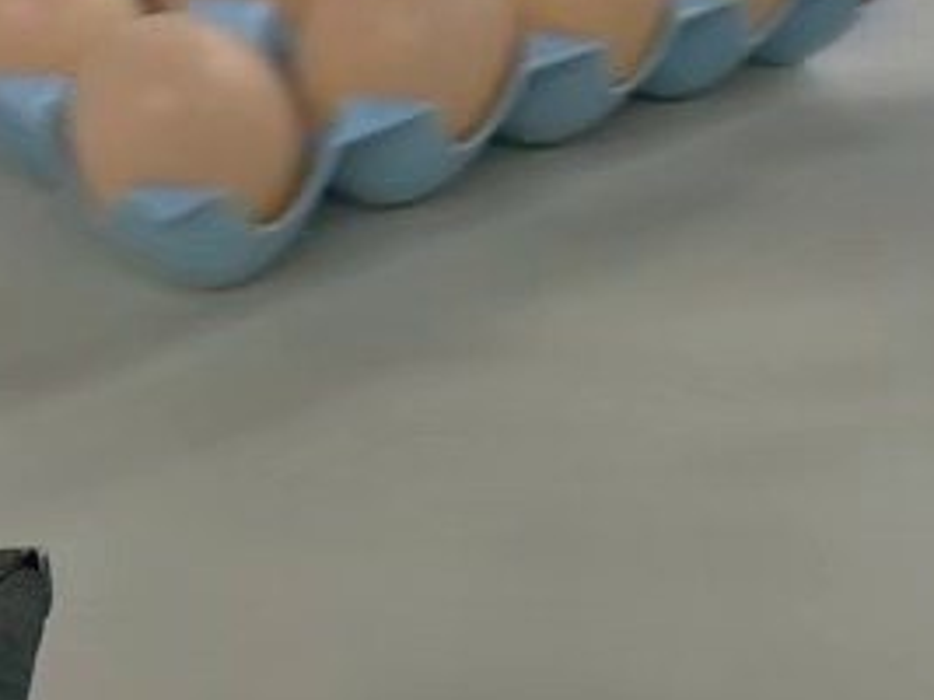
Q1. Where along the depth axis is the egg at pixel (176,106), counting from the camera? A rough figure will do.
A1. 24 centimeters.

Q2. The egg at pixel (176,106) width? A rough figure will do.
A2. 4 centimeters.

